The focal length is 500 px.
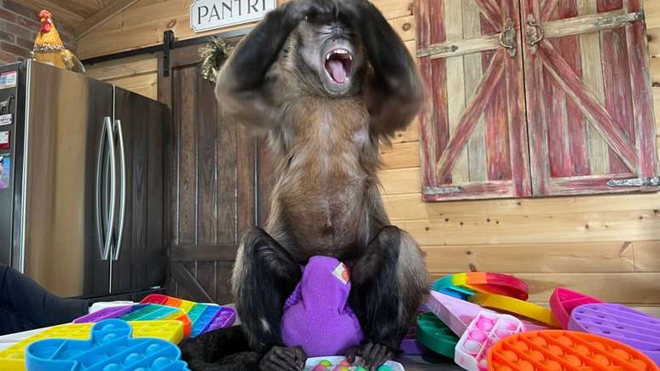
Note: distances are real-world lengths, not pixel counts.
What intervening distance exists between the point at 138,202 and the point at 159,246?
38cm

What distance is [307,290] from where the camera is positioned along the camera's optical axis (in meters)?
1.05

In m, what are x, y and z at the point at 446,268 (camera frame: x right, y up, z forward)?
(0.65, -0.46, 2.78)

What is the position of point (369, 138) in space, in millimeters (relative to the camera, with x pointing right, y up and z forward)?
(112, 133, 1402)

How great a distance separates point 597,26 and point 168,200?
2.93 metres

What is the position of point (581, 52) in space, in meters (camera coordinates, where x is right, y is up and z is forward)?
(1.31, 0.69, 2.58)

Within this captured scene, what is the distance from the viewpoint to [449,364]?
104cm

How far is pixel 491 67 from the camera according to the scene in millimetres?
2748

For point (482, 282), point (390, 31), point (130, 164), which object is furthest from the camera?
point (130, 164)

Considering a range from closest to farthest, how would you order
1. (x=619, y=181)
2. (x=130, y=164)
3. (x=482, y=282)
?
(x=482, y=282) → (x=619, y=181) → (x=130, y=164)

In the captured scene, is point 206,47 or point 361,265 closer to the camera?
point 361,265

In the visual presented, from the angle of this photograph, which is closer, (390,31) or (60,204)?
(390,31)

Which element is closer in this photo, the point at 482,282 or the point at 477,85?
the point at 482,282

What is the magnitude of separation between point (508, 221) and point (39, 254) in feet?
8.32

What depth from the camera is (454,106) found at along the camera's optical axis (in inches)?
112

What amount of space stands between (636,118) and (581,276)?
2.73 feet

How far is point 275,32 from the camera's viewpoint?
4.29ft

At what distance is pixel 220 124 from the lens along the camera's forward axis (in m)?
3.52

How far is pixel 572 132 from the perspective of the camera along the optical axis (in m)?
2.58

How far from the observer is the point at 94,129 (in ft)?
9.95

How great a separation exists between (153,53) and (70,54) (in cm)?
75

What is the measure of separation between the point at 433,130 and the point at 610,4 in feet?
3.53

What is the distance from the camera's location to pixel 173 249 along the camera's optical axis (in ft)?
11.7
